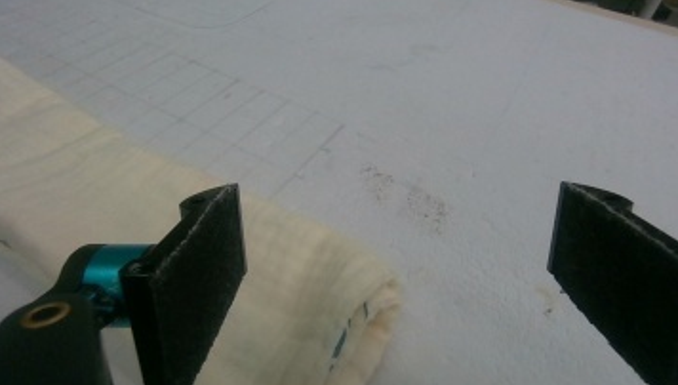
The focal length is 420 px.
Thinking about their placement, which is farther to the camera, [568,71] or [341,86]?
[568,71]

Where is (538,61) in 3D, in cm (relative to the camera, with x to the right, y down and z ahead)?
(14.4, -9.4, 29.3)

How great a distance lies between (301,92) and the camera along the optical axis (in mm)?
255

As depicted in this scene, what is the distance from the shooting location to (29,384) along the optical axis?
0.057 meters

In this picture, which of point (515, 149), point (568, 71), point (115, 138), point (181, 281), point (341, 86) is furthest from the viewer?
point (568, 71)

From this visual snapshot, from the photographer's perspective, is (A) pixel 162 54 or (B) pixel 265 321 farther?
(A) pixel 162 54

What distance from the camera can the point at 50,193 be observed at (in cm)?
17.1

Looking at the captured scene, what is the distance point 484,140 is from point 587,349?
0.120m

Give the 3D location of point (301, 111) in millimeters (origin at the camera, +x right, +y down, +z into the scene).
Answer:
(-21, -47, 242)

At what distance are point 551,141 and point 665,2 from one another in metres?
2.438

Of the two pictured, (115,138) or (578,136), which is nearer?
(115,138)

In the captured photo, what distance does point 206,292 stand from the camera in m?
0.083

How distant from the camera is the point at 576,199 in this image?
0.092 meters

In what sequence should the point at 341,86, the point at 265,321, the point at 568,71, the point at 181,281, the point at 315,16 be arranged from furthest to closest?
the point at 315,16
the point at 568,71
the point at 341,86
the point at 265,321
the point at 181,281

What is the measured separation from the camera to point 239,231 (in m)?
0.105

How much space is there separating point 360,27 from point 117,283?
28.9 centimetres

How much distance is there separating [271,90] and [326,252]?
13.7 centimetres

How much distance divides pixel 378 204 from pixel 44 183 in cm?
14.2

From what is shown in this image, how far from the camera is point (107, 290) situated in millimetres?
70

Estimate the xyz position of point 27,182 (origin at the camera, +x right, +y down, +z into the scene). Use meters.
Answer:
(-0.129, -0.004, 0.175)

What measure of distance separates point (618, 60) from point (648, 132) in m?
0.088

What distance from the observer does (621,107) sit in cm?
25.9

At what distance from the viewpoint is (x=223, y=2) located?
13.19 inches
